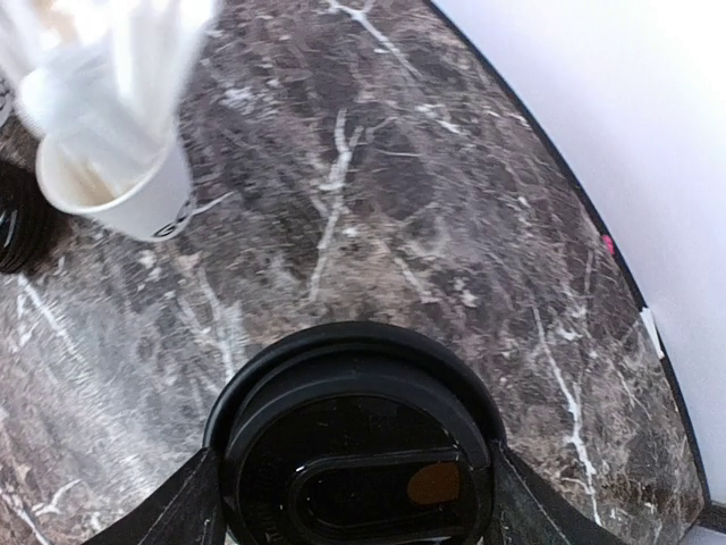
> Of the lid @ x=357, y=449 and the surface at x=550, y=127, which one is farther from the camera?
The surface at x=550, y=127.
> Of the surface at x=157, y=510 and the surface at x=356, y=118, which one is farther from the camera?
The surface at x=356, y=118.
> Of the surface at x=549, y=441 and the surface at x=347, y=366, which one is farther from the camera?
The surface at x=549, y=441.
